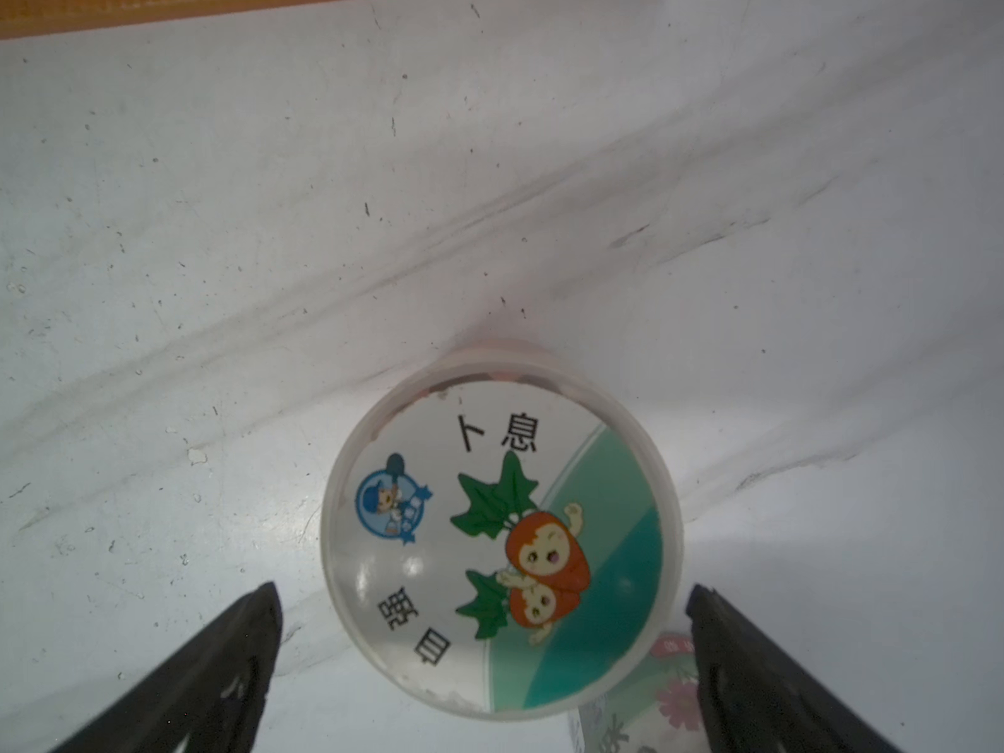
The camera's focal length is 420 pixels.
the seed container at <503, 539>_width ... 82 mm
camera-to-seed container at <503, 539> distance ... 96 mm
